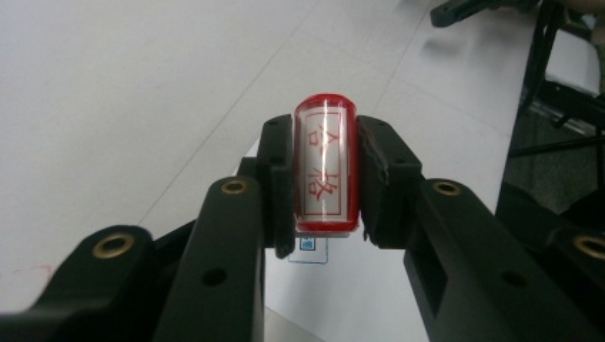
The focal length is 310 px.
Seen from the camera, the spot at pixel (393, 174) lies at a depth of 0.082 meters.
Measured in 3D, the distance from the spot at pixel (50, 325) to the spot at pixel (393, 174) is 0.073 meters.
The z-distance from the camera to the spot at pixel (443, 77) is 0.268 meters.
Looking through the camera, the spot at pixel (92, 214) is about 0.180 meters away.
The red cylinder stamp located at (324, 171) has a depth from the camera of 0.103 meters.
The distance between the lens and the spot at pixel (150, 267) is 0.063 meters.
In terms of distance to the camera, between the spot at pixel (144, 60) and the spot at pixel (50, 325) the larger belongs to the spot at pixel (144, 60).
